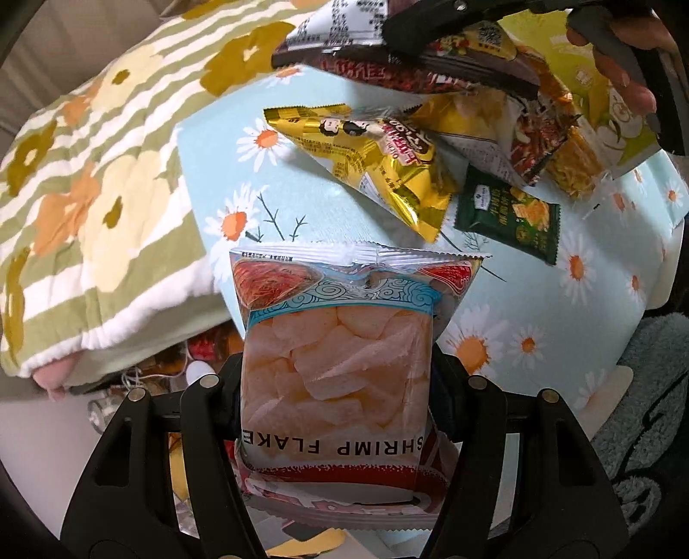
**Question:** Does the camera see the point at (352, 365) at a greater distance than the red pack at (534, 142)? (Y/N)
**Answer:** N

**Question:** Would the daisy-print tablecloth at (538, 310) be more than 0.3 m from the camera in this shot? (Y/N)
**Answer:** N

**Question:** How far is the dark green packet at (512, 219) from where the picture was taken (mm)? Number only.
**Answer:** 164

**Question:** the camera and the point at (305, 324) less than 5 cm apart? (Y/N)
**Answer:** N

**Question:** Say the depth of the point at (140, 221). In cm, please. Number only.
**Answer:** 34.2

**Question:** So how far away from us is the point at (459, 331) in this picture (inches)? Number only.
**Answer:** 6.2

